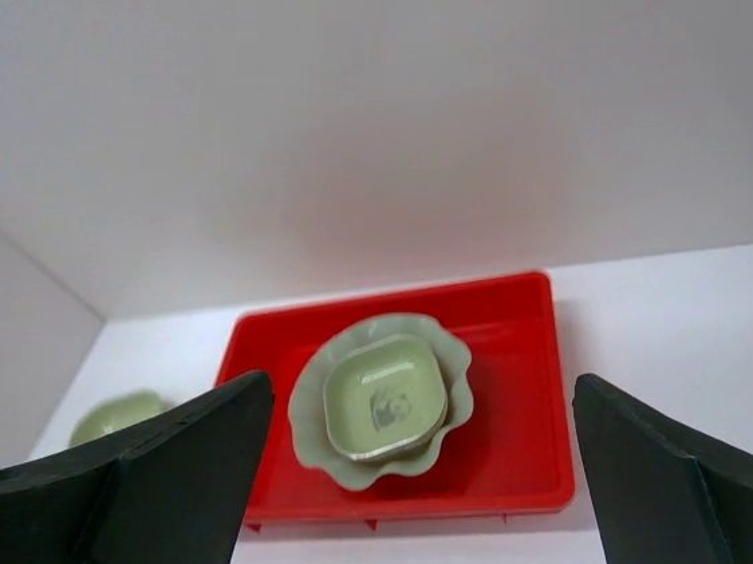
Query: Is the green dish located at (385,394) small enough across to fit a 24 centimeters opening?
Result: Yes
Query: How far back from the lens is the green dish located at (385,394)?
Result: From the viewpoint of this photo, the green dish located at (385,394) is 64.0 centimeters away.
